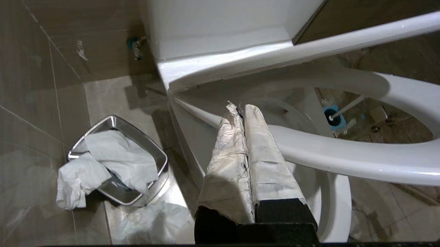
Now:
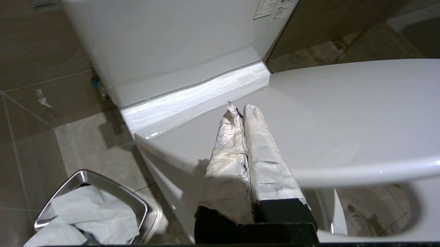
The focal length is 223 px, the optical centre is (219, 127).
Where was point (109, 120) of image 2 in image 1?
[134, 84]
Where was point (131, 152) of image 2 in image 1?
[151, 116]
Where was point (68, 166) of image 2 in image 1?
[92, 120]
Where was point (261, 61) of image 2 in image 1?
[290, 40]
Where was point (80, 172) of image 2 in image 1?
[111, 117]
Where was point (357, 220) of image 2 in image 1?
[357, 214]
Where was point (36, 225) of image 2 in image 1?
[69, 155]
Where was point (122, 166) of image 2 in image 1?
[141, 128]
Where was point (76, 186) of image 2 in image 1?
[106, 129]
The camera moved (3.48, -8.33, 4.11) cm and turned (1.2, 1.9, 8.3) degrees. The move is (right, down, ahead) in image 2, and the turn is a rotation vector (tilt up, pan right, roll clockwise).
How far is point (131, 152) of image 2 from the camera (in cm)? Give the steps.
Same point in image 1: (151, 116)
Lens distortion: small
Corrected for the turn = (151, 116) rotated by (-1.2, -1.9, -8.3) degrees = (142, 131)
Parallax in y = 131 - 152 = -21 px
Pixels from centre = 131 - 127 = 4 px
Depth = (focal length * move down - pixels from centre * move ahead) / parallax = (223 * (-8.33) - 4 * 4.11) / (-21) = (-1857.59 - 16.44) / (-21) = -1874.03 / (-21) = 89.2 cm
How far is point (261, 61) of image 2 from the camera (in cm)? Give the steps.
Same point in image 1: (290, 40)
Lens distortion: small
Corrected for the turn = (290, 40) rotated by (-1.2, -1.9, -8.3) degrees = (269, 37)
Parallax in y = 37 - 61 = -24 px
Pixels from centre = 37 - 127 = -90 px
Depth = (focal length * move down - pixels from centre * move ahead) / parallax = (223 * (-8.33) - (-90) * 4.11) / (-24) = (-1857.59 - (-369.9)) / (-24) = -1487.69 / (-24) = 62.0 cm
